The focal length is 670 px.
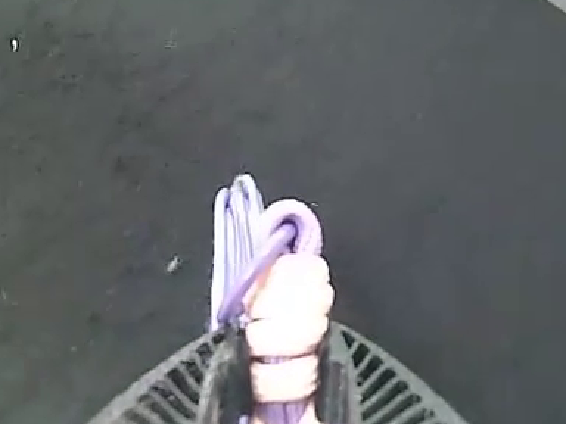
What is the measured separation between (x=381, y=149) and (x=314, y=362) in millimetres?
268

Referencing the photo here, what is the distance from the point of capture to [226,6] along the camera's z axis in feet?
1.385

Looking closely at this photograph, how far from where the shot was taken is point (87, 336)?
0.349m

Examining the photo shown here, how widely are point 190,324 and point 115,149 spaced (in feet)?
0.362

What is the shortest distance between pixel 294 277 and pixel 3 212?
0.278 meters

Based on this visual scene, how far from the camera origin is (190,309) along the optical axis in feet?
1.163

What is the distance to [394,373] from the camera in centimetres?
11.6

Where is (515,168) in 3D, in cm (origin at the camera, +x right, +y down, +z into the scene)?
(13.6, -2.6, 38.7)

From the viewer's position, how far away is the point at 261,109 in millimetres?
397

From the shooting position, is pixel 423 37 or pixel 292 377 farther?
pixel 423 37

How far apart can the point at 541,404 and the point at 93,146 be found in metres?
0.281

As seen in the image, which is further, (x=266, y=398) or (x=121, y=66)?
(x=121, y=66)

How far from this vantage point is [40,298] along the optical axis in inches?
13.99

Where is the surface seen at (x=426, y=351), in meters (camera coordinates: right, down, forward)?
(0.076, 0.074, 0.349)

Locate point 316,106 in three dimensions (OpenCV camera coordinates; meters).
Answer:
(0.020, -0.062, 0.398)

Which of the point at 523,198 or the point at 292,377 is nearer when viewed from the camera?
the point at 292,377

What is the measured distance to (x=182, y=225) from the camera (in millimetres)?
370

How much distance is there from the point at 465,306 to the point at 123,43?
253 mm

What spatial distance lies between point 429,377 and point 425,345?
0.056 ft

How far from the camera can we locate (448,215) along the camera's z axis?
1.233ft

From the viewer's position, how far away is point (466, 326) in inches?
13.93
